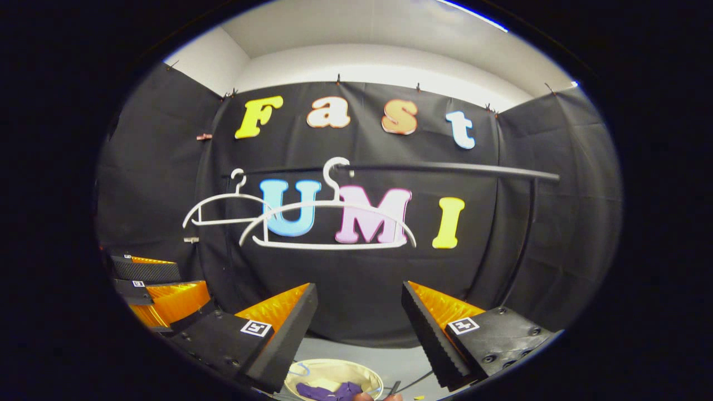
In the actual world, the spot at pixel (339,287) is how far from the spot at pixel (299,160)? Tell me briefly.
About 78.7 centimeters apart.
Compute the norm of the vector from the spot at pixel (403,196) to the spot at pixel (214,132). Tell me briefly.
I get 120.2 centimeters.
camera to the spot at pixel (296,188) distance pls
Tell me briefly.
82.5 centimeters, roughly.
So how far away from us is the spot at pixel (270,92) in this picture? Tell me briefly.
It's roughly 82.2 centimeters from the lens.
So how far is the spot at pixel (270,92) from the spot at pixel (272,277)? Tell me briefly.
129.0 centimeters or so.
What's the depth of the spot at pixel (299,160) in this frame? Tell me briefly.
Somewhere near 84.2 centimeters.
